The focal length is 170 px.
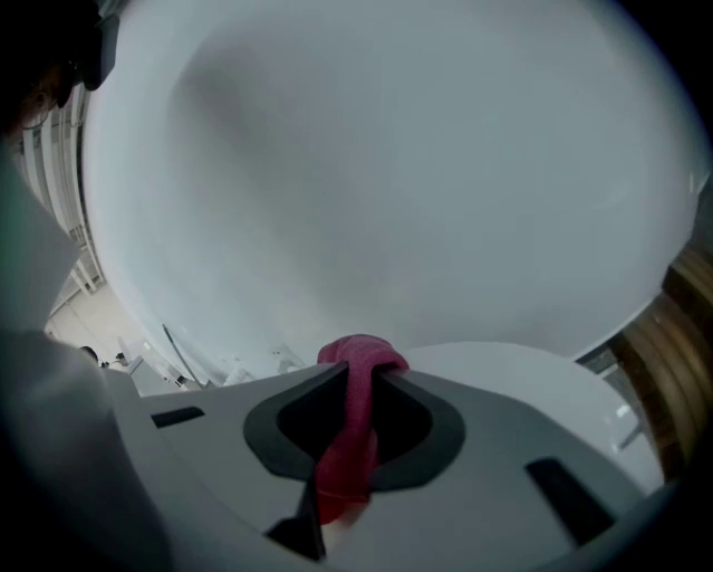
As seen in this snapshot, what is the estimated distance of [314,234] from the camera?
0.198 metres

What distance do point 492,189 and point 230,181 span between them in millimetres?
320

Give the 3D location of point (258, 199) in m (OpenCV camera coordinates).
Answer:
(-0.128, -0.112, 0.185)

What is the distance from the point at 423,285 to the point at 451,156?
148 millimetres

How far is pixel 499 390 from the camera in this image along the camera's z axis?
80mm

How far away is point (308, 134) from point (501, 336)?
0.394m

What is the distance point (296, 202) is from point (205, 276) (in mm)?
292

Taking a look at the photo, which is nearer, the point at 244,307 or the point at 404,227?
the point at 404,227

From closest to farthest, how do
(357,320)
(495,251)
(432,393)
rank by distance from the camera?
(432,393)
(495,251)
(357,320)

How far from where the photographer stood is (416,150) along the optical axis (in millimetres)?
128

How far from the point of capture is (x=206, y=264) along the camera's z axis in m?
0.272

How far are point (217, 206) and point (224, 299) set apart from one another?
21.1cm

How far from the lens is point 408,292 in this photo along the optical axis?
0.708 ft

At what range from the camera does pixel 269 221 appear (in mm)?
200

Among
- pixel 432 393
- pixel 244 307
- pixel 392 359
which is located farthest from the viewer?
pixel 244 307

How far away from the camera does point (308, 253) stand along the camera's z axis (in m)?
0.214

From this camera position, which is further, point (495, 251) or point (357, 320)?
point (357, 320)

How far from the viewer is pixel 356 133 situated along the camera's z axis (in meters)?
0.130

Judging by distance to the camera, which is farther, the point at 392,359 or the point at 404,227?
the point at 404,227

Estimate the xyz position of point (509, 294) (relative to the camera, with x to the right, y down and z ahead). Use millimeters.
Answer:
(211, 12, 185)

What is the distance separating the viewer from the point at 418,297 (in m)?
0.217

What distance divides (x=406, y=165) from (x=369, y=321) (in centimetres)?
21.0

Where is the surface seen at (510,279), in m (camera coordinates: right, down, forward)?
(0.201, -0.007, 0.174)
